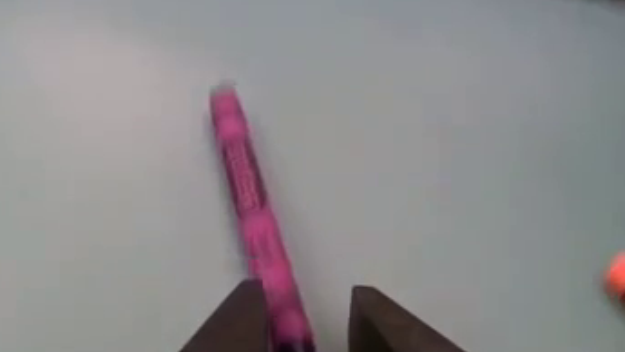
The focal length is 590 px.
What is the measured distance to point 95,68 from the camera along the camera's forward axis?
0.555 ft

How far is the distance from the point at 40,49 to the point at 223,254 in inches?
3.88

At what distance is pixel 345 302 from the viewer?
0.383 feet

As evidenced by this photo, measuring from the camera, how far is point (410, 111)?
0.169 m

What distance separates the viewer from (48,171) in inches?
5.30

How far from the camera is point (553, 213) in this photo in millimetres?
144

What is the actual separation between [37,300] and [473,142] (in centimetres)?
11.4

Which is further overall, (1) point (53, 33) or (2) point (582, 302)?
(1) point (53, 33)

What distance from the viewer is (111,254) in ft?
0.389

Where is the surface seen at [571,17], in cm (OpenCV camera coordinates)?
(9.3, -5.7, 22.5)

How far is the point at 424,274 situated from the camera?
0.125 meters

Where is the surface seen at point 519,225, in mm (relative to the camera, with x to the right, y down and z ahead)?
(47, 12, 140)

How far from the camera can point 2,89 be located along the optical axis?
157 mm

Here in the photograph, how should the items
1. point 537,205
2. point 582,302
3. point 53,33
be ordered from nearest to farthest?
point 582,302
point 537,205
point 53,33

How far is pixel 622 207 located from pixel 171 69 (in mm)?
125

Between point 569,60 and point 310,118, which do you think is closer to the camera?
point 310,118

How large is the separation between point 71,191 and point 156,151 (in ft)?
0.077

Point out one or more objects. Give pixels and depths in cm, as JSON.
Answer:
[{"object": "slim magenta crayon", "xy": [258, 222], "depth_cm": 12.3}]
